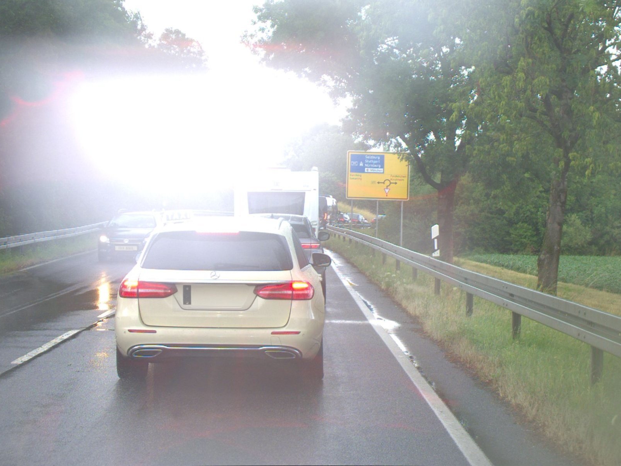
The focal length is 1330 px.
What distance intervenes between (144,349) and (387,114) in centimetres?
3314

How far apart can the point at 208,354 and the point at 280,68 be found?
1440 inches

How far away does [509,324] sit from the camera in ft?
57.0

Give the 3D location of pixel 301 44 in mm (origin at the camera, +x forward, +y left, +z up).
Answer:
(47002, 317, 6623)

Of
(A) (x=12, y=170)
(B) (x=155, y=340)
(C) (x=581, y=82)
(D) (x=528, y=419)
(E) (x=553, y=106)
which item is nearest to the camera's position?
(D) (x=528, y=419)

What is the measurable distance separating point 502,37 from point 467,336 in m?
15.6

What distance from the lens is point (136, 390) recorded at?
35.6ft

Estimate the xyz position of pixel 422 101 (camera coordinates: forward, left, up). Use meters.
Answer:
(43.64, -3.68, 4.27)

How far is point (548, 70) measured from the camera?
87.7 ft

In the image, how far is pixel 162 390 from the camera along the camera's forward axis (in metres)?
10.8

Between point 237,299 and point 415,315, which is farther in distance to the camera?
point 415,315

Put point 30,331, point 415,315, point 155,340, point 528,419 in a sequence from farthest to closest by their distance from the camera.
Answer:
point 415,315 → point 30,331 → point 155,340 → point 528,419

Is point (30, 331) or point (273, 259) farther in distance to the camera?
point (30, 331)

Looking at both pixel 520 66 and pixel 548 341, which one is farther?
pixel 520 66

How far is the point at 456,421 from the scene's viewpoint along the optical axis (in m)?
9.99

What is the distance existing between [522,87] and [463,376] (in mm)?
14387

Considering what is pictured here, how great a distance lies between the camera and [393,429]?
941 centimetres

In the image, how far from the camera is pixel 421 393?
11.4 metres

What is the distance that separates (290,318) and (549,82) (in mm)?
16103

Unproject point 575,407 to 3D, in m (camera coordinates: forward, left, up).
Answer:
(10.11, -2.01, -1.31)

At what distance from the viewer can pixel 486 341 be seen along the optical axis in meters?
14.7

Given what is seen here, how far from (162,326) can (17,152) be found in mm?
36185

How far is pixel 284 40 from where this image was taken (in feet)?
158
